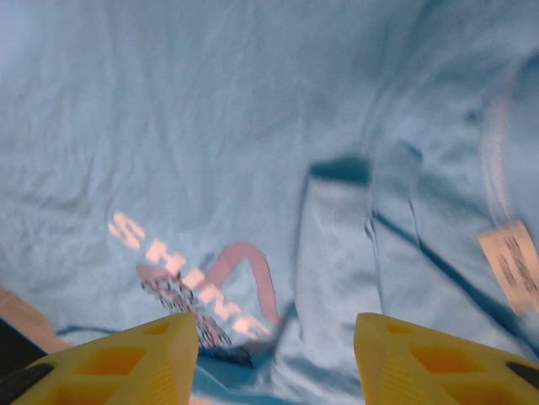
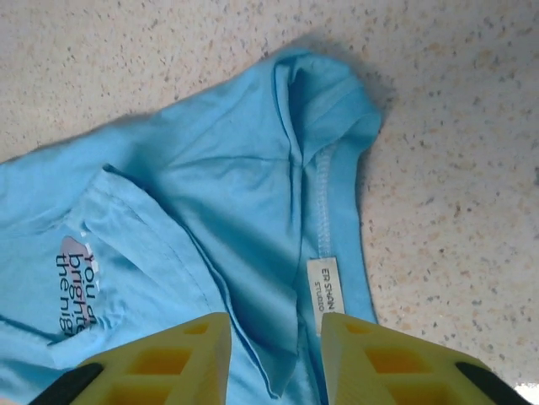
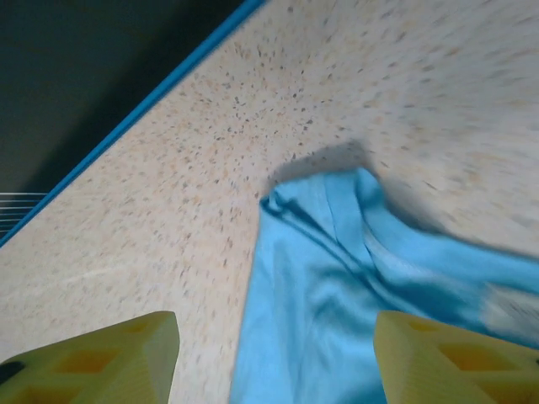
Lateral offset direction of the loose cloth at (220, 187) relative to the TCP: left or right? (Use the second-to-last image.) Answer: left
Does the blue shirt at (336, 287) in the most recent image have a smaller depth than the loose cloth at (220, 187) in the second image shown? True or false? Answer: true
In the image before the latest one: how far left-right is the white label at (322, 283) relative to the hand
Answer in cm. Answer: 2.7 centimetres to the right
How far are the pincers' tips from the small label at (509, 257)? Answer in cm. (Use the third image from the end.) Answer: 10.8 centimetres
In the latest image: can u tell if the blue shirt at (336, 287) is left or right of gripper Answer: right
